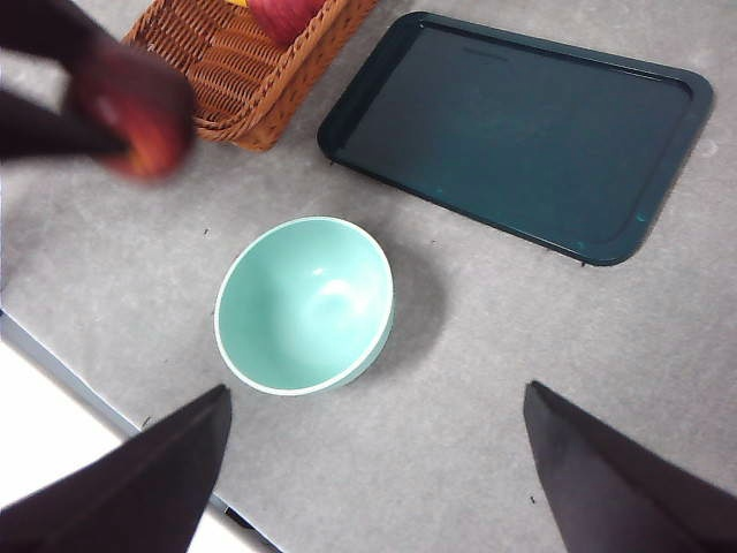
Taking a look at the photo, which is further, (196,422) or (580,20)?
(580,20)

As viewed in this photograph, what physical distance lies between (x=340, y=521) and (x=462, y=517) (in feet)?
0.24

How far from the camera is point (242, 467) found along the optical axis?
1.151 ft

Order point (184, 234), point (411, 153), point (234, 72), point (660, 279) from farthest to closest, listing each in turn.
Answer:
point (234, 72)
point (184, 234)
point (411, 153)
point (660, 279)

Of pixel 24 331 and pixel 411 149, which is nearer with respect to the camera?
pixel 411 149

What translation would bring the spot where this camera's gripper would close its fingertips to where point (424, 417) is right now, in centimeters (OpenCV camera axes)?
(2.9, 6.1, 20.8)

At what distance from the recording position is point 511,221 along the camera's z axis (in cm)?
36.3

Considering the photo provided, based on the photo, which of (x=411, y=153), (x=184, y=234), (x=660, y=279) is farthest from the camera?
(x=184, y=234)

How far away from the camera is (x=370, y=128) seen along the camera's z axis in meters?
0.44

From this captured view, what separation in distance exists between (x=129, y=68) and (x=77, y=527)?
160mm

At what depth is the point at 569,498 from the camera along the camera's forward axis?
10.0cm

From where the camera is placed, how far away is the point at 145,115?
180 mm

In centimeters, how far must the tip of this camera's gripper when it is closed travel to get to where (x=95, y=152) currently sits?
13.1

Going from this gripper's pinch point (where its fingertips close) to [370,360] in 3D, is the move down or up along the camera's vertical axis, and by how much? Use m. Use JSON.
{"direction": "down", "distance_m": 0.022}

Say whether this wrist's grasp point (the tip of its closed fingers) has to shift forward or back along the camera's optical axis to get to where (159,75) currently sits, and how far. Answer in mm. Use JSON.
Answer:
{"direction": "forward", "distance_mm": 64}

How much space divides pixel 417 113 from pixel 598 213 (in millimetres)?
168

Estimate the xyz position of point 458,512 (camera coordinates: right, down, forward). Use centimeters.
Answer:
(4.7, 13.8, 30.4)

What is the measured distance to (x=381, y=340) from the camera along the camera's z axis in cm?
31.0

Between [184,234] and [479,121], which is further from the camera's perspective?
[184,234]

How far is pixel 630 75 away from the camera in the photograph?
1.271ft

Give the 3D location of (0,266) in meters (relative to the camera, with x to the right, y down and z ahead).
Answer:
(-0.357, -0.008, 0.493)

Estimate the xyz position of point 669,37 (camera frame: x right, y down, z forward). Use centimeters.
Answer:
(22.2, -18.1, 39.5)

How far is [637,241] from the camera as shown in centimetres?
33.3

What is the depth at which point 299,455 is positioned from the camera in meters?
0.34

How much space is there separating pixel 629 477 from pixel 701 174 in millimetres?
334

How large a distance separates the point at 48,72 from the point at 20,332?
327mm

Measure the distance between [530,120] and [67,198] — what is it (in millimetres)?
433
